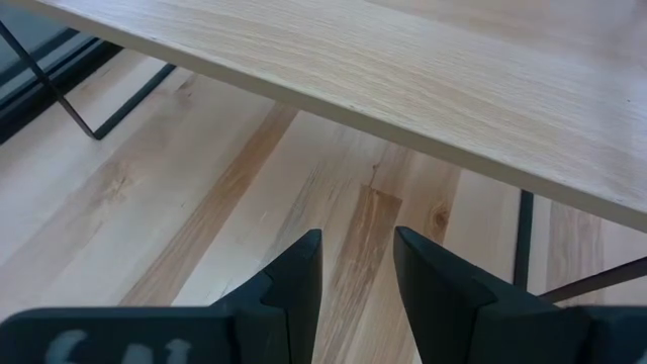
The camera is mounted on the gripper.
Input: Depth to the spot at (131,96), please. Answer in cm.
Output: About 34.2 cm.
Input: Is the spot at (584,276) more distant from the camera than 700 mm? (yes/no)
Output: No.
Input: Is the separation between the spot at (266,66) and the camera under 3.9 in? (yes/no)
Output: No.
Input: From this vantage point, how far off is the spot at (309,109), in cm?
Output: About 16.5 cm.
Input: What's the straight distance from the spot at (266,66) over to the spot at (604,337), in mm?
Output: About 162 mm.
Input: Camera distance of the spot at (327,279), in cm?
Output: About 25.9 cm.
